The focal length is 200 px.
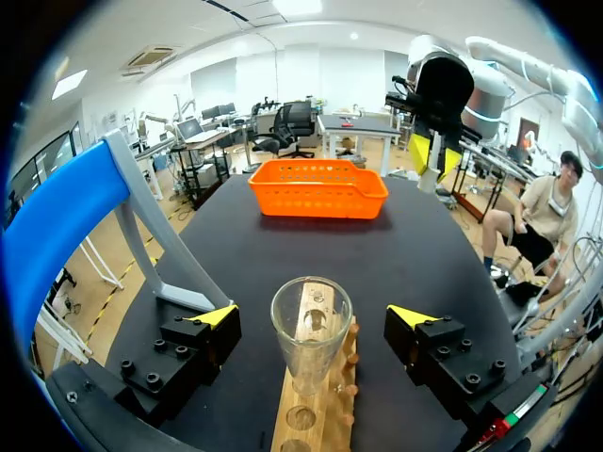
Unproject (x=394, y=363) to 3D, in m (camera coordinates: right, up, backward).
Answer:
(0.104, -0.161, -0.199)

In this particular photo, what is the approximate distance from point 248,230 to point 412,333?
0.387 meters

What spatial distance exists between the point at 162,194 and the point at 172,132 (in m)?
1.045

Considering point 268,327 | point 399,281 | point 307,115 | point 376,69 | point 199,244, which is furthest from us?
point 376,69

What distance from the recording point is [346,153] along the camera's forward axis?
7.993 feet

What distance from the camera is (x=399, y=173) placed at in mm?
2216

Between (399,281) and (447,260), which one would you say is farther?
(447,260)

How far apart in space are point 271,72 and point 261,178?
5139mm

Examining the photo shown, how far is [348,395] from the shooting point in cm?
15.9

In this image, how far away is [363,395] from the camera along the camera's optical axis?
0.171m

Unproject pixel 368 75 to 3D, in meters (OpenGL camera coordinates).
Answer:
(1.372, 3.814, -3.494)

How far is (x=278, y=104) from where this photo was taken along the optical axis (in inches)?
149.93

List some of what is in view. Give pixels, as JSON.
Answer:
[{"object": "clear glass test tube", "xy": [311, 331]}]

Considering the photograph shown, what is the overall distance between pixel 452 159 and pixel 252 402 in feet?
1.122

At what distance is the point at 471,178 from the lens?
2.820 m

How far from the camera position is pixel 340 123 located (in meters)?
1.665

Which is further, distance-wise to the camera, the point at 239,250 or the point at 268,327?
the point at 239,250

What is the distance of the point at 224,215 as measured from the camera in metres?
0.459
